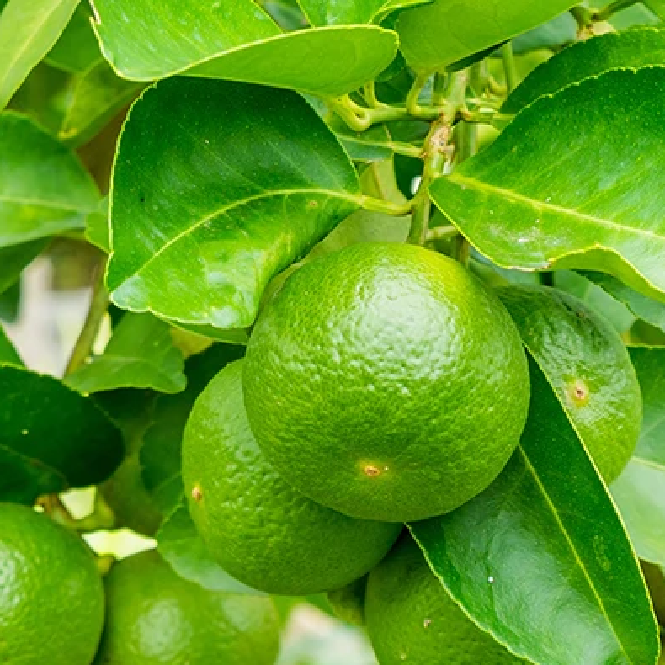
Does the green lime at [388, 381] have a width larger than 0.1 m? No
